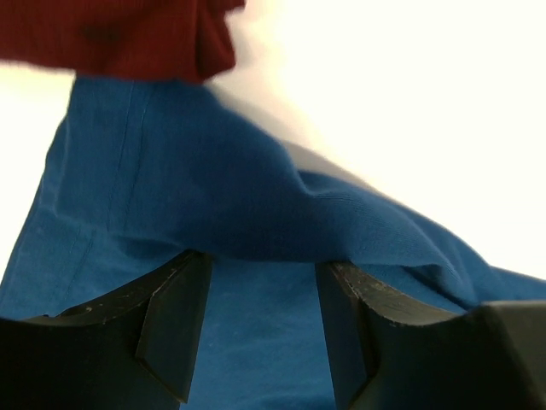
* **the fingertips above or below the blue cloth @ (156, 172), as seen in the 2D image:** below
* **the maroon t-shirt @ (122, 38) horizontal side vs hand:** left
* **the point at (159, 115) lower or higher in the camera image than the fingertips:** higher
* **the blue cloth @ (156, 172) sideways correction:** left by 0.04 m
